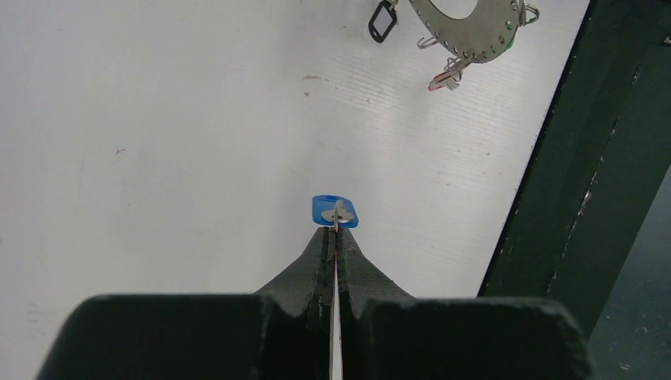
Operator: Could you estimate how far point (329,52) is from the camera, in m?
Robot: Approximately 0.334 metres
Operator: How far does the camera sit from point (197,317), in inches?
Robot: Approximately 1.3 inches
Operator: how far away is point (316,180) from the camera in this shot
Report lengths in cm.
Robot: Approximately 35.8 centimetres
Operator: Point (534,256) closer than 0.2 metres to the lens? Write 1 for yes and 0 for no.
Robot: 0
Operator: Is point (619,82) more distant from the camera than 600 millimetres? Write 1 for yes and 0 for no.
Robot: 0
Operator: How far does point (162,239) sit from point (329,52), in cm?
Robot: Approximately 26.8 centimetres
